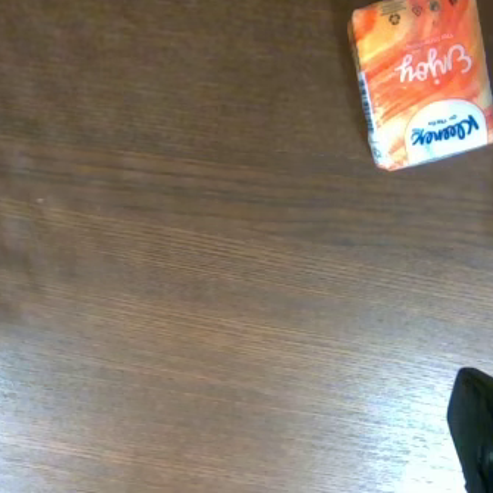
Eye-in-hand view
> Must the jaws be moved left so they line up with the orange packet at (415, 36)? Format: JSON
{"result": false}
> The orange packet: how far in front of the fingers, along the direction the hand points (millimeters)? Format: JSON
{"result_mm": 157}
